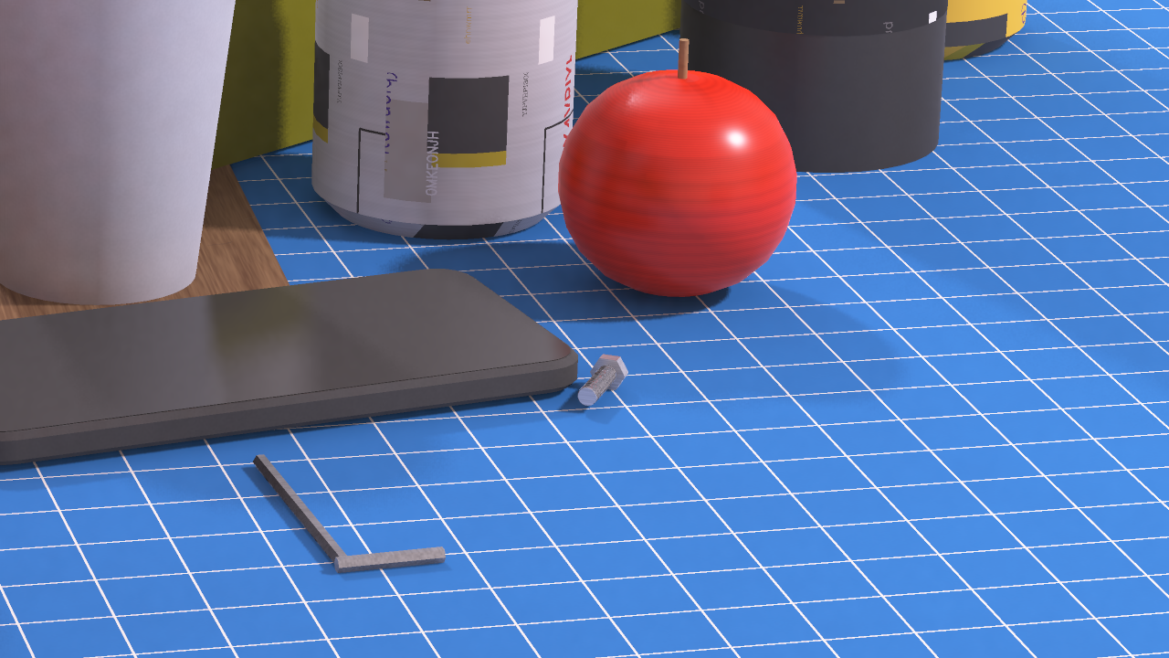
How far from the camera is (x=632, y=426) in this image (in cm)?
120.9

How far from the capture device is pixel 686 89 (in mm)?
1282

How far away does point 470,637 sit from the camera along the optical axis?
1082mm

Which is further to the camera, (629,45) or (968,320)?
(629,45)

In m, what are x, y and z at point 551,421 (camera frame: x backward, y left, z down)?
(-1.210, 0.008, 0.022)

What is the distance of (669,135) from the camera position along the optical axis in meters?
1.271

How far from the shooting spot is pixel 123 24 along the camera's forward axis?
48.78 inches

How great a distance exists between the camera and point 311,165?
54.90 inches

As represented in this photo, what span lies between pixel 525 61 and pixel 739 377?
126 mm

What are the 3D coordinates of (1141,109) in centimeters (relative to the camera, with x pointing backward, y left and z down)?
(-147.8, -16.4, -6.5)

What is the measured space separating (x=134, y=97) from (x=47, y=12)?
0.102ft

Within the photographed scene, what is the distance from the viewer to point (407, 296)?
1.263 meters

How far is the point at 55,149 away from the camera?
125.4cm

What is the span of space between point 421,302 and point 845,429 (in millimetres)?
118

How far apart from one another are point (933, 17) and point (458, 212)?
0.543 feet

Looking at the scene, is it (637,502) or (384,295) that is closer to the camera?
(637,502)

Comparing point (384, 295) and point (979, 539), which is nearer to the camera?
point (979, 539)
